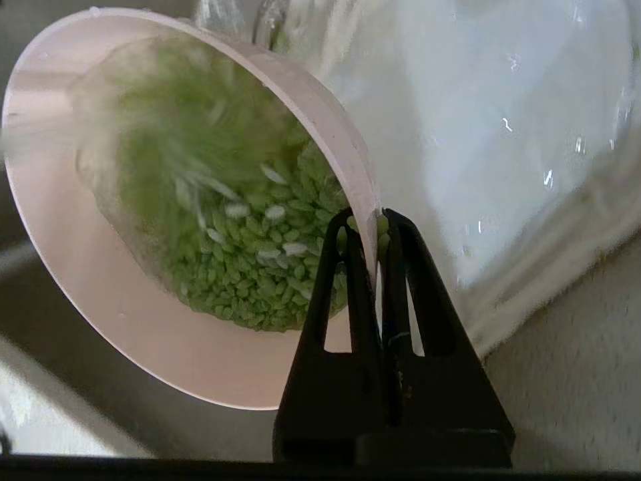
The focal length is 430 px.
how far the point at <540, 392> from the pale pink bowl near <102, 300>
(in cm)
26.8 cm
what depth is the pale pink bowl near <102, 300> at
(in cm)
18.9 cm
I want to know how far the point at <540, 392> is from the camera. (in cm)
28.1 cm
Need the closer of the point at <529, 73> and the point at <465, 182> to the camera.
the point at <529, 73>
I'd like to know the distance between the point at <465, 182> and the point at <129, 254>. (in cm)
23.9 cm
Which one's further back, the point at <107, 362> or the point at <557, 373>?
the point at <107, 362>
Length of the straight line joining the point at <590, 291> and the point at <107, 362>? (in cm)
37.9 cm
